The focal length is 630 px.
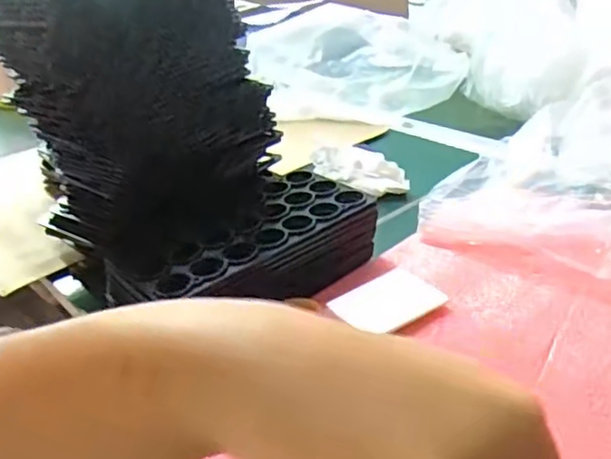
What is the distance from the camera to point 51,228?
572mm

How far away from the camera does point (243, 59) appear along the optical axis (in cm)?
62.1

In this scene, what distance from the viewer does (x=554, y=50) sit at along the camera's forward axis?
25.28 inches

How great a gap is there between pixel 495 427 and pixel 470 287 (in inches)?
12.95

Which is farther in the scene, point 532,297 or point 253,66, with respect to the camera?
point 253,66

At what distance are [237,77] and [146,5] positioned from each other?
0.120 meters

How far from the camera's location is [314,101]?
86.2 cm

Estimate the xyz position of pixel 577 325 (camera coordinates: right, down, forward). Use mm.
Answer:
(181, 64, 421)

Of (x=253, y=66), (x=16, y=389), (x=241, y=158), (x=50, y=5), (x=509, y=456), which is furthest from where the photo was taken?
(x=253, y=66)

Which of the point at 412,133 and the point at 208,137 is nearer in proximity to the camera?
the point at 208,137

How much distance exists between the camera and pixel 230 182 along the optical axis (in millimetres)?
649

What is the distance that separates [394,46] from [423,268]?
399 millimetres

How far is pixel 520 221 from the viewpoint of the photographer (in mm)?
506

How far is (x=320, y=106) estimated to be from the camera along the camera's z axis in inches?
34.12

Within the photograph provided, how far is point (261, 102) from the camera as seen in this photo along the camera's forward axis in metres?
0.645

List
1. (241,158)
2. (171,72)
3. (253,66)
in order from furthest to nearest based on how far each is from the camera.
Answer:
1. (253,66)
2. (241,158)
3. (171,72)

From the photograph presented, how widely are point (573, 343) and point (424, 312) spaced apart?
96 mm

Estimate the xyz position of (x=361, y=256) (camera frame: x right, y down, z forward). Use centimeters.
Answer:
(4.5, 2.2, 51.1)

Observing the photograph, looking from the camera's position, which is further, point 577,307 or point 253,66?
point 253,66

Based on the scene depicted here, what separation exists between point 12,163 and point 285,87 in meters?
0.399

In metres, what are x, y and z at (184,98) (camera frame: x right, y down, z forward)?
(-0.112, -0.122, 0.587)

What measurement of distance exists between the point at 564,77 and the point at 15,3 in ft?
1.659

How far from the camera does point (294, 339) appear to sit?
6.18 inches
